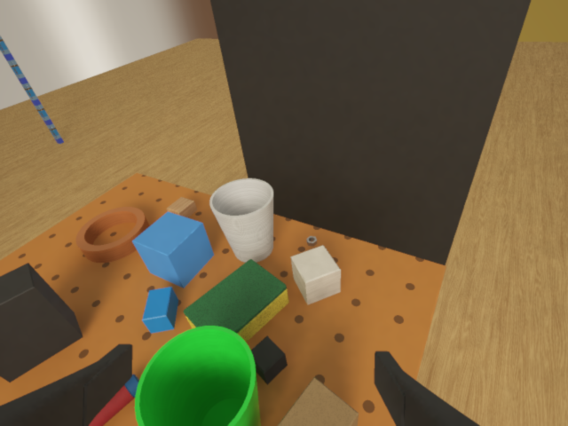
Tell which is farther away: the nut seen at (311, 242) or the block seen at (316, 274).
nut
Tell which is farther away: the cup seen at (200, 382) or the sponge seen at (240, 301).
sponge
Tell which is farther away: the surface at (342, 314) or the cube seen at (268, 359).
surface at (342, 314)
Tell which is farther away: the surface at (502, 42) or the surface at (541, 176).
surface at (541, 176)
Tell which is farther away: the surface at (413, 185) or the surface at (382, 424).
surface at (413, 185)
Tell which is farther away: the surface at (210, 305) or the surface at (193, 382).
surface at (210, 305)
